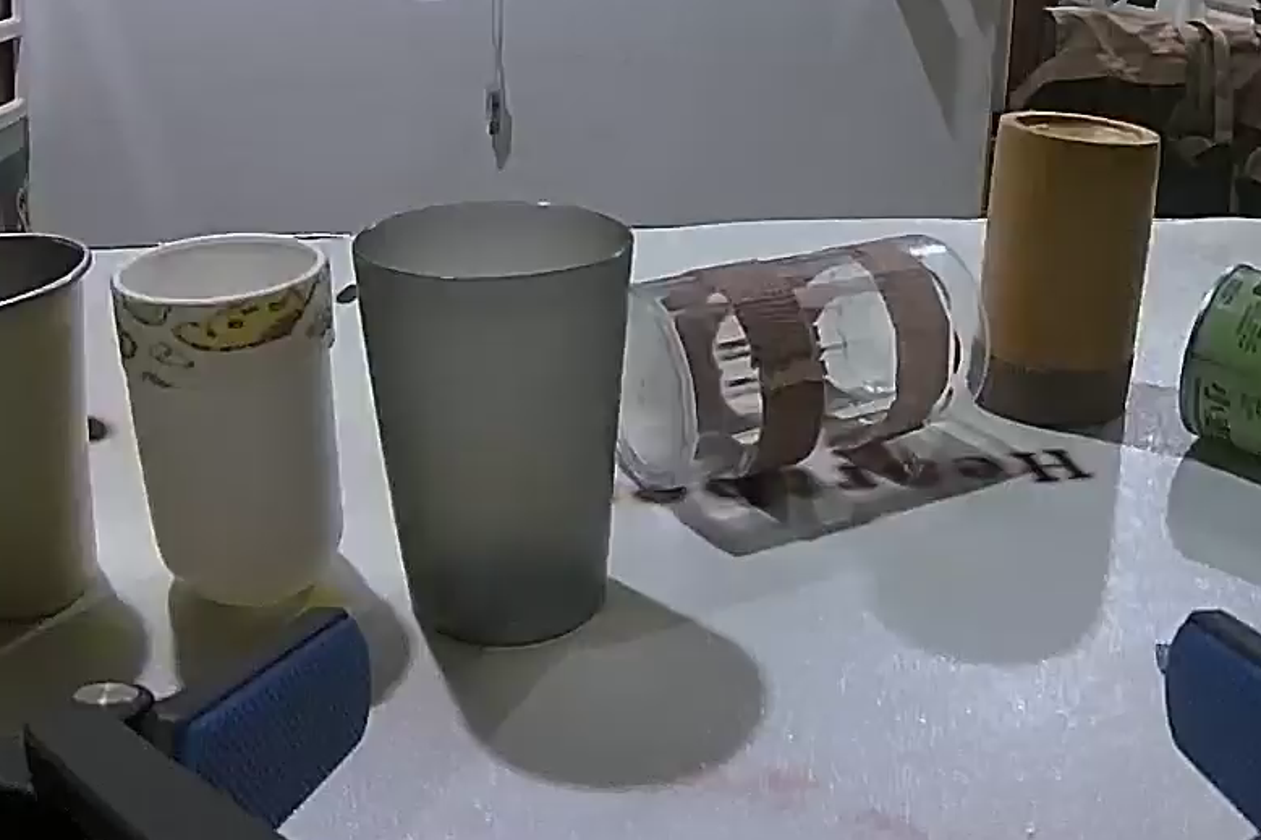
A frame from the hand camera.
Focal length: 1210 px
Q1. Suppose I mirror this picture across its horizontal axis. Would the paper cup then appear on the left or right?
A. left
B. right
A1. A

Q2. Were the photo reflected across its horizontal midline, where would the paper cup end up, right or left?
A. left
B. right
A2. A

